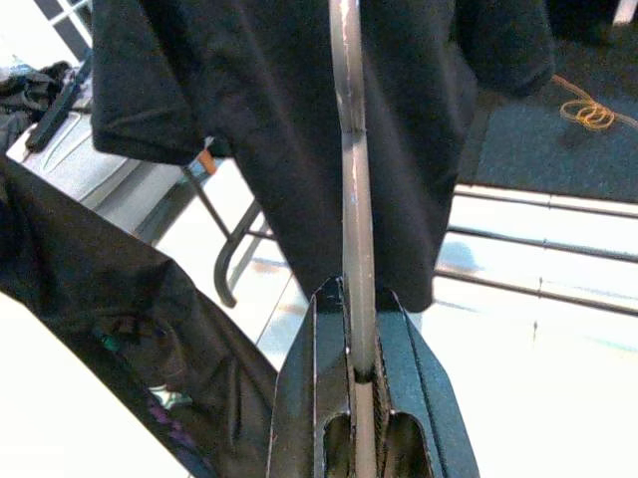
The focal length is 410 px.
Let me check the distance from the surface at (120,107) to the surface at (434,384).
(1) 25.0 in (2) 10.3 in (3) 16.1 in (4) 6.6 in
3
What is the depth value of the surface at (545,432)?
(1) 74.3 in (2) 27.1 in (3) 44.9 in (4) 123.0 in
2
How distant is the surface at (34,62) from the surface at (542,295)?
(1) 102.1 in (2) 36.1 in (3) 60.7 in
3
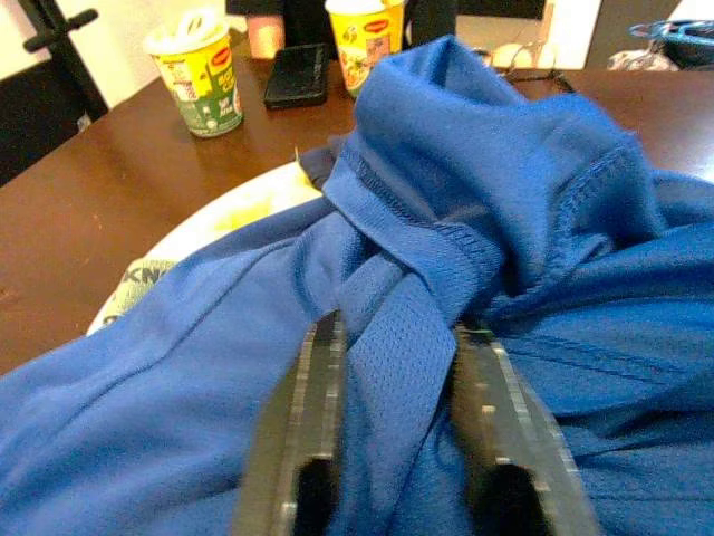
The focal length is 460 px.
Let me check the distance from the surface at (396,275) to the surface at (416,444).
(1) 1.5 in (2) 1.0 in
1
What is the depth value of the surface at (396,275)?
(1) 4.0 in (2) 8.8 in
1
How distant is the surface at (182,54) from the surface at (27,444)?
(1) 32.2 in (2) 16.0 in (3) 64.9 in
2
